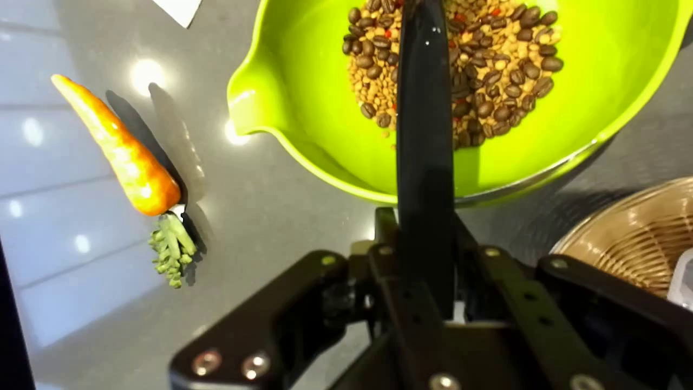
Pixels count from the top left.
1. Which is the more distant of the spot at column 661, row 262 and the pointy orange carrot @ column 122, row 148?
The pointy orange carrot @ column 122, row 148
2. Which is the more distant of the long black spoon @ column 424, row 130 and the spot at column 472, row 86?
The spot at column 472, row 86
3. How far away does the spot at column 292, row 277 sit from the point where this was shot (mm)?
Approximately 111 millimeters
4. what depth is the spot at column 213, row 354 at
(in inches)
Approximately 3.3 inches
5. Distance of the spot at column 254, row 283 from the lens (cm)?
Approximately 37.2 centimeters
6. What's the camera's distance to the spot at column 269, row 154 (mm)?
Approximately 337 millimeters
